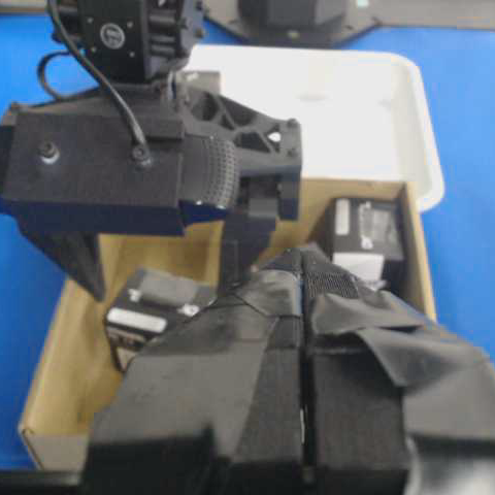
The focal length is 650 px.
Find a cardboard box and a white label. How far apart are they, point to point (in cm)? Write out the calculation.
Cardboard box: at (75, 378), depth ≈ 38.0 cm
White label: at (122, 317), depth ≈ 36.1 cm
Offset in the image plane ≈ 5.1 cm
Depth offset = 38.0 - 36.1 = 1.9 cm
Distance = √(offset in the image plane² + depth offset²) = √(5.1² + 1.9²) = 5.4 cm
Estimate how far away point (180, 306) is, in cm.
36.5
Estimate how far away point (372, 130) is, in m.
0.602
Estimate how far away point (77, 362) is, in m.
0.383
